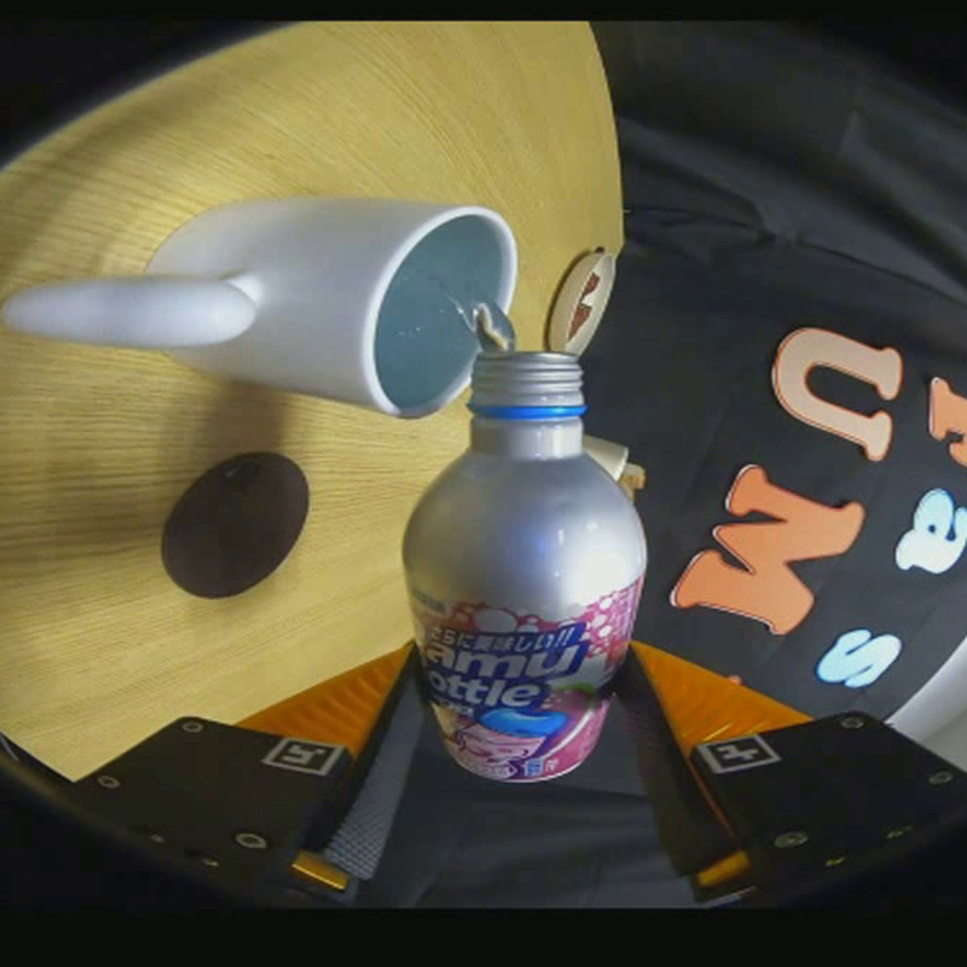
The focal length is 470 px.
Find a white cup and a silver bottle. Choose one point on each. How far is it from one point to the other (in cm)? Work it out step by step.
White cup: pixel (358, 332), depth ≈ 9.0 cm
Silver bottle: pixel (526, 535), depth ≈ 10.1 cm
Offset in the image plane ≈ 6.1 cm
Depth offset = 10.1 − 9.0 = 1.1 cm
Total distance = √(offset in the image plane² + depth offset²) = √(6.1² + 1.1²) = 6.2 cm
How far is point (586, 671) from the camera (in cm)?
11.4
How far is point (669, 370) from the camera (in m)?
0.670
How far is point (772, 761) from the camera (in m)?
0.060
